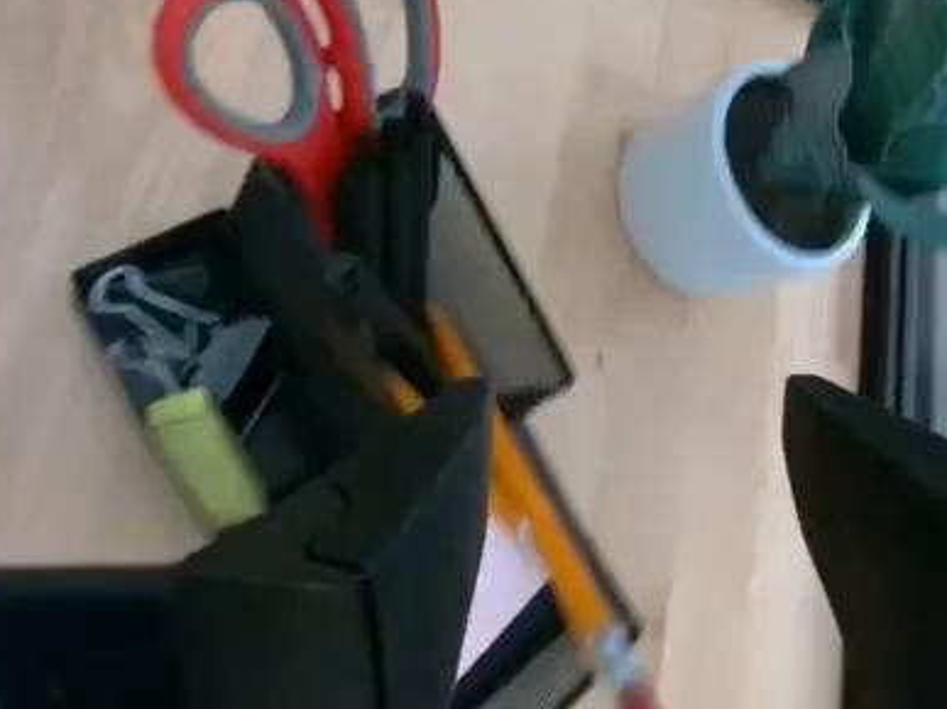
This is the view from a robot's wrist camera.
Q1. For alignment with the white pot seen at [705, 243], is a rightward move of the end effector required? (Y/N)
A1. Y

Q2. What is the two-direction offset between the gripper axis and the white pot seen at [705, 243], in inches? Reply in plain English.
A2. To line the gripper up with the white pot seen at [705, 243] in its own frame, it should move 2.1 in right and 2.1 in down.

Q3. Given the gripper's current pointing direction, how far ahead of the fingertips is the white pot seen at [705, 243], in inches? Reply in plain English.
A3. Along the gripper's pointing direction, the white pot seen at [705, 243] lies ahead of the fingertips by 9.1 in.

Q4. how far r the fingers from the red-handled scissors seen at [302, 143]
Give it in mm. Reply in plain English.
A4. Straight-line range from the fingertips to the red-handled scissors seen at [302, 143]: 125 mm.

